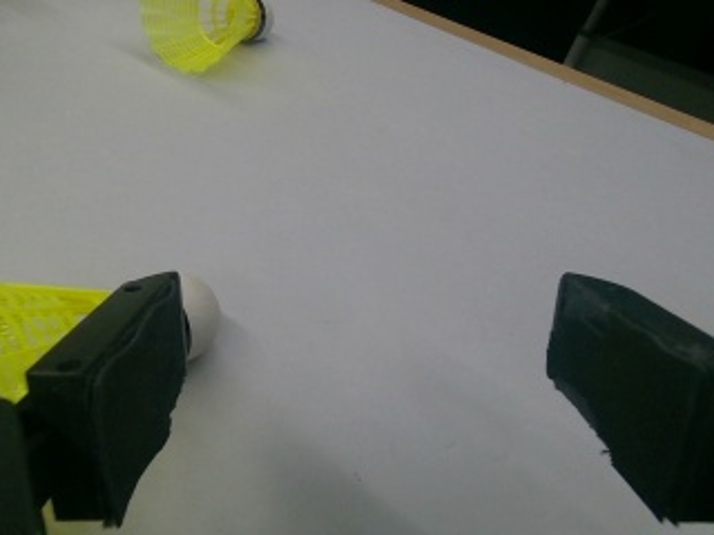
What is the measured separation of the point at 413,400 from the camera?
0.494 feet

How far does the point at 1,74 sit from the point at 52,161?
0.083 metres

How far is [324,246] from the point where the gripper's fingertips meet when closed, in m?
0.081

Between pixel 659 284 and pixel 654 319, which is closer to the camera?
pixel 654 319

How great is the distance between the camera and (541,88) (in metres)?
0.350

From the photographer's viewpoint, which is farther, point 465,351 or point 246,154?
point 246,154

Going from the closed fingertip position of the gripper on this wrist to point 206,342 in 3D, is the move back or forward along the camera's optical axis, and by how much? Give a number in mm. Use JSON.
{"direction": "forward", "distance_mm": 27}

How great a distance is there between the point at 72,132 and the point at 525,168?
22.5cm

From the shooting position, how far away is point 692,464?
2.69 inches

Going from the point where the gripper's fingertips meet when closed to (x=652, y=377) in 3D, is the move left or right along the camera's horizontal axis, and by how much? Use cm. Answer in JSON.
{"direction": "right", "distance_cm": 4.2}

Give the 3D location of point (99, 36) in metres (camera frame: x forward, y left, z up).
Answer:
(0.278, 0.154, 0.138)

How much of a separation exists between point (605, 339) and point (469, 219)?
144 millimetres

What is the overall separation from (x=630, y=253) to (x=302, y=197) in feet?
0.496

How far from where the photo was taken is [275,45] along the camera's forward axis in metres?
0.315

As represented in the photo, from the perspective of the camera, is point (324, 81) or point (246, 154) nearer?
point (246, 154)

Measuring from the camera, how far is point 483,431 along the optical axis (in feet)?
0.487

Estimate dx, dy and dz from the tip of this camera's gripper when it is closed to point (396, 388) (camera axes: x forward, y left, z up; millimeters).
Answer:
(39, -11, -29)

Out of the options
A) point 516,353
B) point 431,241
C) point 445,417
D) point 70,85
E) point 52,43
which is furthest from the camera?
point 52,43

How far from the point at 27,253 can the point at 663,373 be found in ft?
0.591

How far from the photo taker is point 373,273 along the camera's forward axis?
18.6 cm

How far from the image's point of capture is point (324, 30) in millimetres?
351

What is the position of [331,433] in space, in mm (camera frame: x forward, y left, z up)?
(137, 7, -47)

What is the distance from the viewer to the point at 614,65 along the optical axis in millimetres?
1495

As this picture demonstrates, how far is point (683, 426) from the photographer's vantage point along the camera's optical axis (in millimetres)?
68

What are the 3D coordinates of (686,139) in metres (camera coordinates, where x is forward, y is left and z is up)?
(0.331, -0.215, 0.084)

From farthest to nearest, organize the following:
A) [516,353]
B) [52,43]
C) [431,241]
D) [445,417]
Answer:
[52,43], [431,241], [516,353], [445,417]
